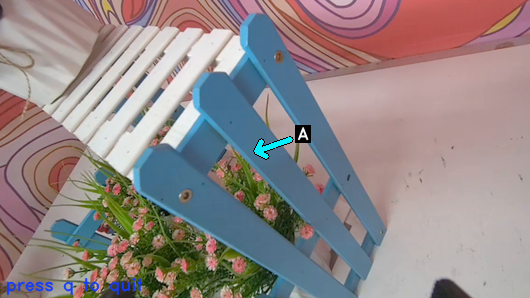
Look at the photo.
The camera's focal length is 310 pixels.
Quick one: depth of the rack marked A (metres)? I'd estimate 0.172 metres.
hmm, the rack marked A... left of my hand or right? The rack marked A? left.
